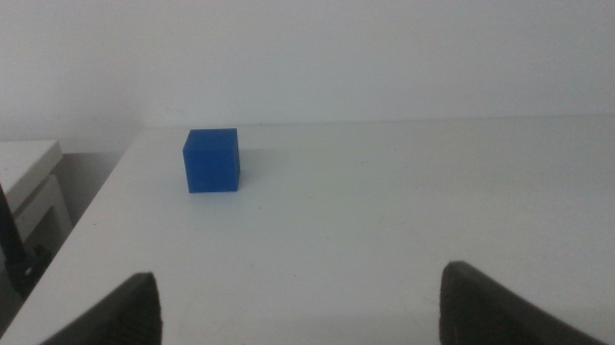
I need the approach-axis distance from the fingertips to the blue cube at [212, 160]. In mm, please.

349 mm

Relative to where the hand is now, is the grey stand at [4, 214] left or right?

left

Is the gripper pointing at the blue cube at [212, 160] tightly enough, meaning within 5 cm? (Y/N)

N

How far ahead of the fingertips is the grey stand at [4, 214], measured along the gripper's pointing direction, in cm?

31.7 cm

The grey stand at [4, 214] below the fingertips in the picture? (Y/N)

N

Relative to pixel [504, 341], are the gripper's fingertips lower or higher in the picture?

higher

